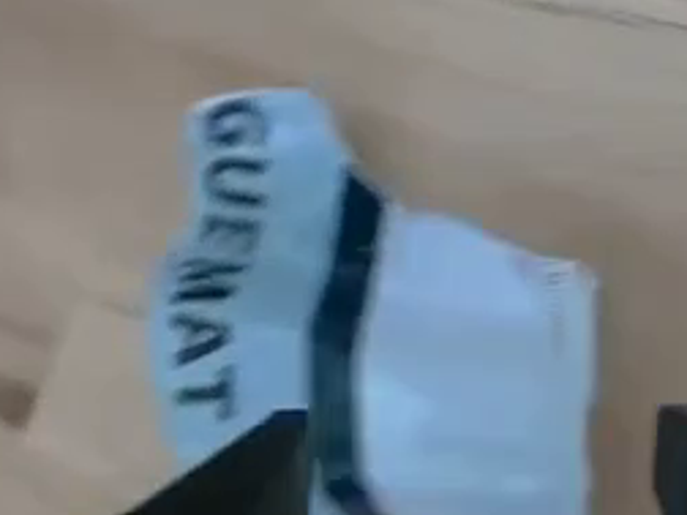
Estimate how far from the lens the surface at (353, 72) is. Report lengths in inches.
around 6.5 in
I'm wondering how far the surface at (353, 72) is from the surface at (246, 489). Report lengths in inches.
around 4.0 in
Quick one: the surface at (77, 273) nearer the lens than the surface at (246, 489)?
no
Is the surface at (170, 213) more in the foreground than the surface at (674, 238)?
no
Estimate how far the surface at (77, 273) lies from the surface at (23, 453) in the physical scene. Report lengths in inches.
around 1.6 in
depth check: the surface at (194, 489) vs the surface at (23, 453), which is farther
the surface at (23, 453)
